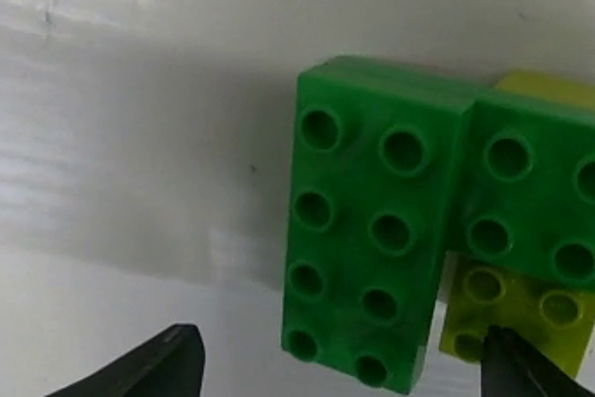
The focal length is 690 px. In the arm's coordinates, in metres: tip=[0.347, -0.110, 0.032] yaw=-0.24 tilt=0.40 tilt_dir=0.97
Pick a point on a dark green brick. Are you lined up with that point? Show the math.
Dark green brick: pixel (362, 243)
Spot straight below the gripper: (324, 345)
Offset right in the image ≈ 0.007 m
Offset up in the image ≈ 0.027 m
Image right, in the arm's axes = (cos(yaw), sin(yaw)) = (cos(-0.24), sin(-0.24)) = (0.971, -0.238)
Image up, in the arm's axes = (-sin(yaw), cos(yaw)) = (0.238, 0.971)
Move = offset right × image right + offset up × image up = 0.007 × (0.971, -0.238) + 0.027 × (0.238, 0.971) = (0.013, 0.025) m
New position = tip + move = (0.347, -0.110) + (0.013, 0.025) = (0.360, -0.085) m
Distance to move = √(0.013² + 0.025²) = 0.028 m
Lined up (within 0.02 m)? 0.028 ≥ 0.02, so no
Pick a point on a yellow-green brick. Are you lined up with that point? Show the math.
Yellow-green brick: pixel (529, 318)
Spot straight below the gripper: (324, 345)
Offset right in the image ≈ 0.042 m
Offset up in the image ≈ 0.008 m
Image right, in the arm's axes = (cos(yaw), sin(yaw)) = (cos(-0.24), sin(-0.24)) = (0.971, -0.238)
Image up, in the arm's axes = (-sin(yaw), cos(yaw)) = (0.238, 0.971)
Move = offset right × image right + offset up × image up = 0.042 × (0.971, -0.238) + 0.008 × (0.238, 0.971) = (0.043, -0.002) m
New position = tip + move = (0.347, -0.110) + (0.043, -0.002) = (0.390, -0.112) m
Distance to move = √(0.043² + (-0.002)²) = 0.043 m
Lined up (within 0.02 m)? 0.043 ≥ 0.02, so no
